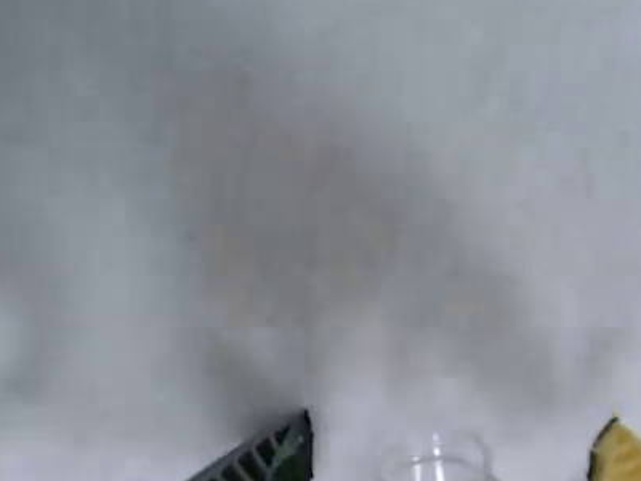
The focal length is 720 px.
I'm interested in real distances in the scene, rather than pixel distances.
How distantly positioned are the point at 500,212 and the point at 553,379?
31mm

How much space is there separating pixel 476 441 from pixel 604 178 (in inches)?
1.85

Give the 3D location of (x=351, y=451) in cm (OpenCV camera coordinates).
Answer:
(0.5, 3.3, 11.4)

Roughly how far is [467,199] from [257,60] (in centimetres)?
3.5

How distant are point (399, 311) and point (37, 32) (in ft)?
0.20

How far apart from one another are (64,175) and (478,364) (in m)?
0.07

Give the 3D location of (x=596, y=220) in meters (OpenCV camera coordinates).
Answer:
(0.042, -0.003, 0.107)

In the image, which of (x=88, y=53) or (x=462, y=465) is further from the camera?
(x=462, y=465)

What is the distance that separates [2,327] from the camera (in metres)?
0.10

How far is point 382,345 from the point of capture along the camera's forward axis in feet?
0.35

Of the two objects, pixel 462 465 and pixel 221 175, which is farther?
pixel 462 465

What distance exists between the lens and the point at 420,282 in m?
0.11

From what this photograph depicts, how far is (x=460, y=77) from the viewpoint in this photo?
0.10 meters

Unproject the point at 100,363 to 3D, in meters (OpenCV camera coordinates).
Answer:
(-0.030, 0.017, 0.102)

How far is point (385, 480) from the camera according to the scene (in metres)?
0.12

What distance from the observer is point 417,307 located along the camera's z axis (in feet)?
0.35

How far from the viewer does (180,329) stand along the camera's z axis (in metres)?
0.10

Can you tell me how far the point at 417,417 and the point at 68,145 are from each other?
0.214 ft

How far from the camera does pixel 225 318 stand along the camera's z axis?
10.3 centimetres

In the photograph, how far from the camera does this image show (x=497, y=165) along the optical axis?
102mm
